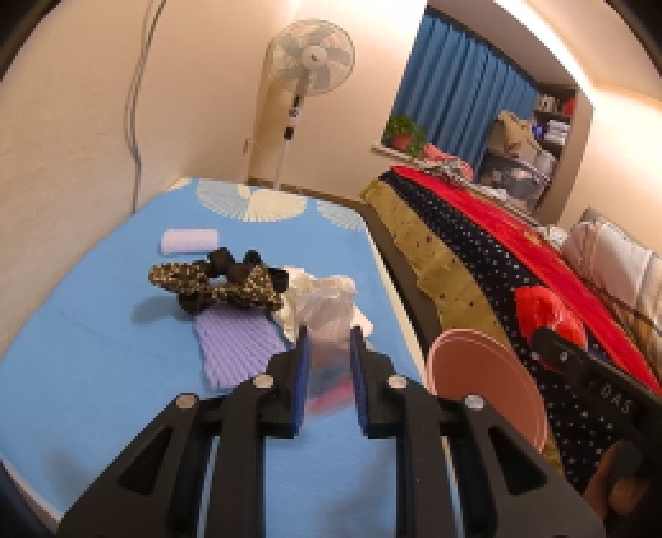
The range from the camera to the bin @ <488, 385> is 37 centimeters.
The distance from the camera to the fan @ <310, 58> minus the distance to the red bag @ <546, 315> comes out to 77 centimeters.
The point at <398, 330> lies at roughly 31 centimeters from the camera.
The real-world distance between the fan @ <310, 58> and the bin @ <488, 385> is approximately 139 centimeters.
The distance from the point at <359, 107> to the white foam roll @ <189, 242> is 149 centimeters.
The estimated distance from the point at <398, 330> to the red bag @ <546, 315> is 19 centimeters.
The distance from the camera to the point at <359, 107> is 137 centimeters.
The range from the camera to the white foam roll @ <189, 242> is 33 centimeters.
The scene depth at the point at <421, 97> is 187 centimeters.
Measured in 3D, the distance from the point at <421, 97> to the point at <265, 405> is 259 centimeters.
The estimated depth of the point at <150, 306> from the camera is 23 centimeters.
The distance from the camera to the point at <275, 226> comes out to 48 centimeters.
